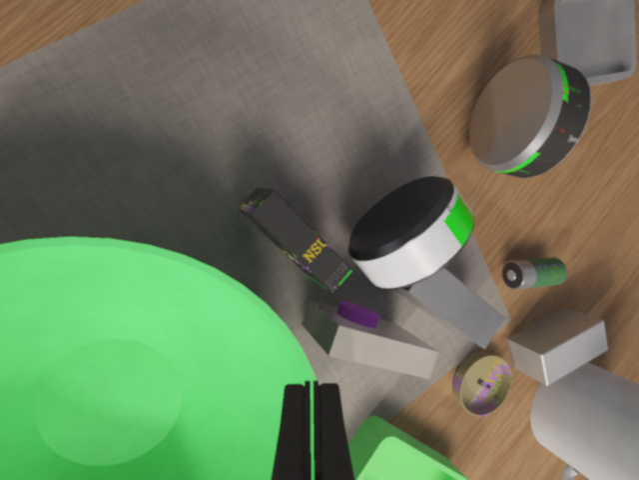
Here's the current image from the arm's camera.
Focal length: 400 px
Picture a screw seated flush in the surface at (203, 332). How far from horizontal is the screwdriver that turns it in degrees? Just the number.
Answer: 47
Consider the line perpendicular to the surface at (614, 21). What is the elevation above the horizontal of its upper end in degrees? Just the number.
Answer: 87
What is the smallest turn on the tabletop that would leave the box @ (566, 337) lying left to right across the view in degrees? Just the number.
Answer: 18
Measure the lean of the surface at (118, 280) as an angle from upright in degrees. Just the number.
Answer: 43
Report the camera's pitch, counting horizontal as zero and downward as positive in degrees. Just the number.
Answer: 70
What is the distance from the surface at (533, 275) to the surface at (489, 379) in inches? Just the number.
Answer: 4
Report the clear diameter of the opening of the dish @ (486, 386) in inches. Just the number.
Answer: 2
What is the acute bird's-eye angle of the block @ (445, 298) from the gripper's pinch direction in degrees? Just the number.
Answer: 37
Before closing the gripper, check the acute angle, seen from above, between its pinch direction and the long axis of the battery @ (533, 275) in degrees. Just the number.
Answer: 0
